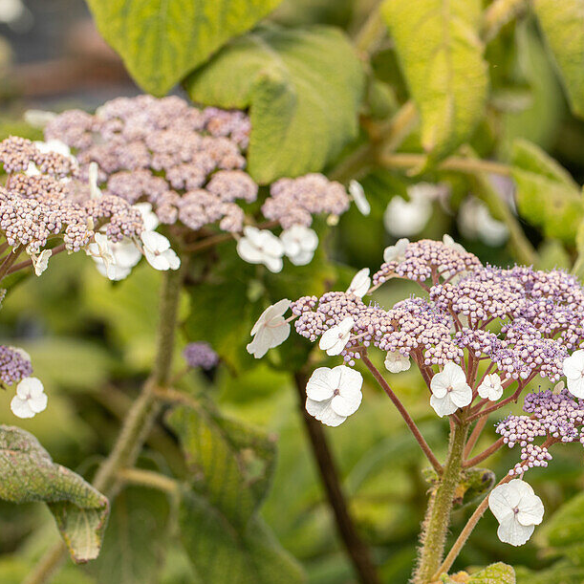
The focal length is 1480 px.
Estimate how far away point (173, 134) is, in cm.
68.5
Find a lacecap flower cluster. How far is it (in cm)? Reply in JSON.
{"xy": [499, 359], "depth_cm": 53.7}
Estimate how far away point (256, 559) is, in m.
0.767
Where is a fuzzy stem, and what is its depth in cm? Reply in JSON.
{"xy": [418, 581], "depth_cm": 57.8}
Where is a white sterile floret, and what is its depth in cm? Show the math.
Pixel: (516, 511)
Endpoints: (512, 480), (518, 546)
Apparent span = sqrt((518 - 512)^2 + (546 - 480)^2) = 66 px
True span ≈ 2.4 cm
Depth = focal length * true span / apparent span = 1480 * 2.4 / 66 = 53.8 cm
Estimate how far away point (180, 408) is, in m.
0.754
